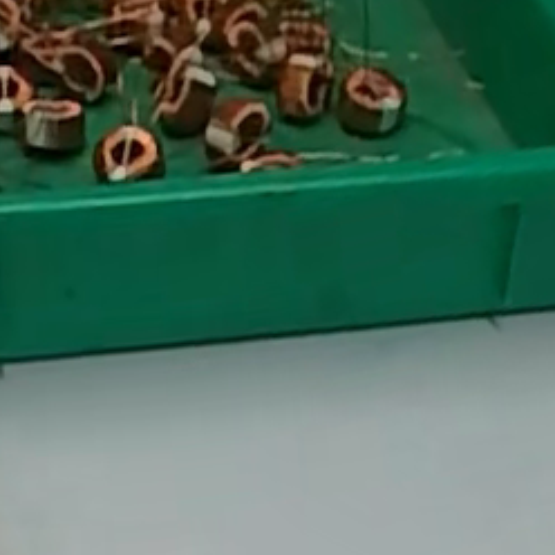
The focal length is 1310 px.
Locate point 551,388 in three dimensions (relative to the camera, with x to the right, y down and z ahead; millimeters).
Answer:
(78, 32, 379)

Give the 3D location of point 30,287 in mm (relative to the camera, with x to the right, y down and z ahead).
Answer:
(-69, 3, 364)

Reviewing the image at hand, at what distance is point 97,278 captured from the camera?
0.367 metres

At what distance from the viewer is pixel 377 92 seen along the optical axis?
1.565 ft

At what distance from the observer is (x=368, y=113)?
483mm

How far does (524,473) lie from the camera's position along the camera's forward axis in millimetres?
344

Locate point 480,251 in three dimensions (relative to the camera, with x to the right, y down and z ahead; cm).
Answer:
(5.8, -0.7, 37.8)

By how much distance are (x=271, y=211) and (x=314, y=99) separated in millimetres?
151

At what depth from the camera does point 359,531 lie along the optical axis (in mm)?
324

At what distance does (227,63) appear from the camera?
526mm

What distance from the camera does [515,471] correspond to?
1.132ft

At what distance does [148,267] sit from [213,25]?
19.9 cm

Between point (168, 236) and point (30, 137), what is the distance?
0.135 metres

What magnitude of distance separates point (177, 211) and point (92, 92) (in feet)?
0.566

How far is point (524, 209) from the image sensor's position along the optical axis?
367 millimetres

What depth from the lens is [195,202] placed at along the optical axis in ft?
1.132
